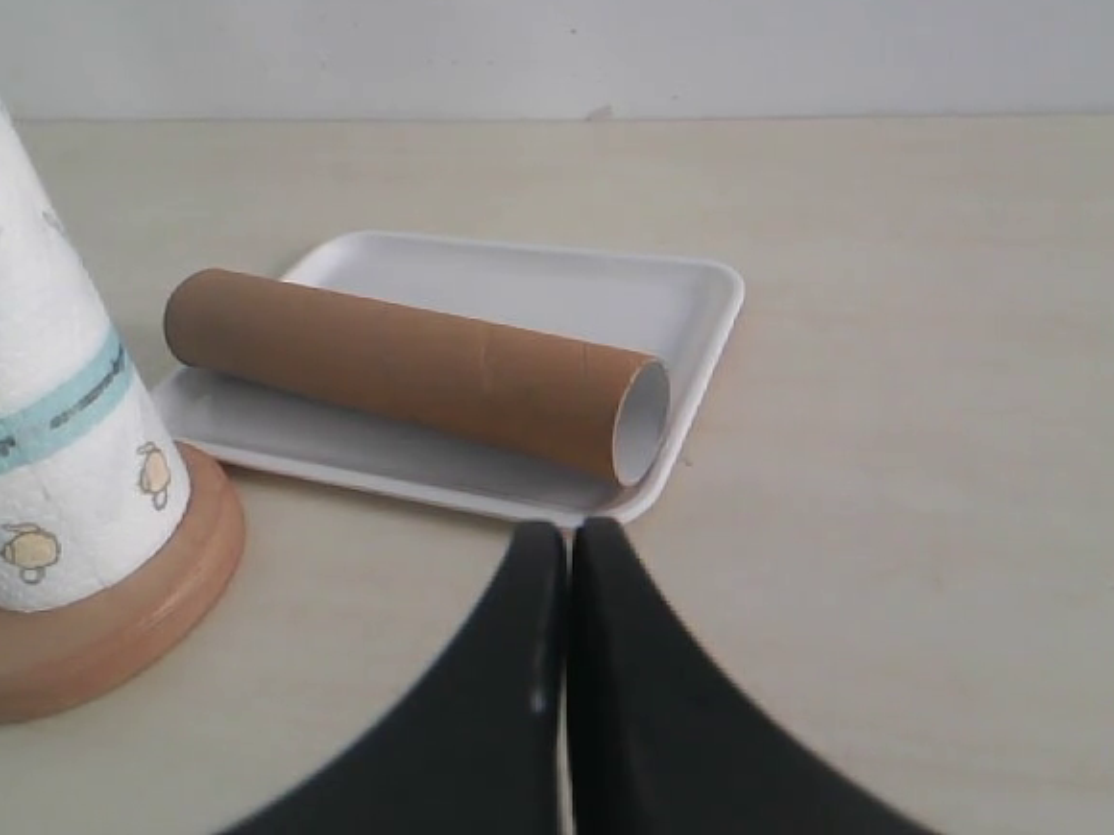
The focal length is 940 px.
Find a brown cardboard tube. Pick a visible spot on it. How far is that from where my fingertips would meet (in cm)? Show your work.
Where the fingertips would meet: at (570, 585), depth ≈ 12.0 cm
Brown cardboard tube: at (581, 404), depth ≈ 35.4 cm
Ahead = object depth − fingertip depth = 35.4 − 12.0 = 23.4 cm
Right of the fingertips ≈ 0.3 cm
Down from the fingertips ≈ -0.6 cm
Distance = √(ahead² + right² + down²) = √(23.4² + 0.3² + (-0.6)²) = 23.4 cm
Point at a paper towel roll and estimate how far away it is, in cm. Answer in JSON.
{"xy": [75, 480], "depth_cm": 33.0}
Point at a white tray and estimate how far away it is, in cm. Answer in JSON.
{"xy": [661, 306], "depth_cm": 49.3}
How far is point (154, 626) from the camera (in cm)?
34.0
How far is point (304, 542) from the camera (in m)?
0.389
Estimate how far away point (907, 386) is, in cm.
41.9
